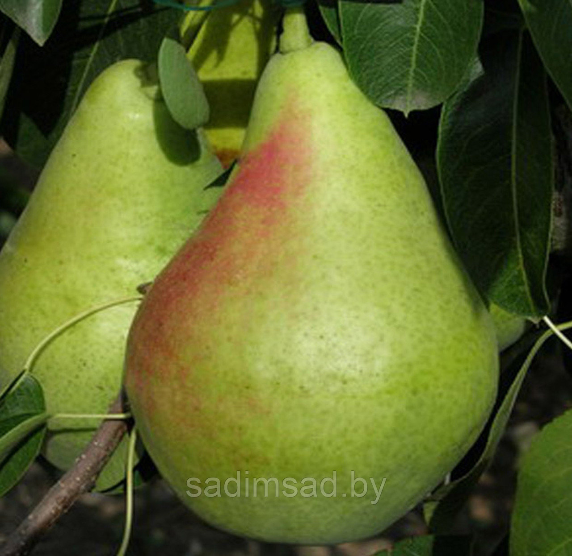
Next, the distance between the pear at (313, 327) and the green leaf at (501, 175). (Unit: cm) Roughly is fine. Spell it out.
Six centimetres.
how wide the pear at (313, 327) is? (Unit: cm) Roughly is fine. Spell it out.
Eight centimetres.
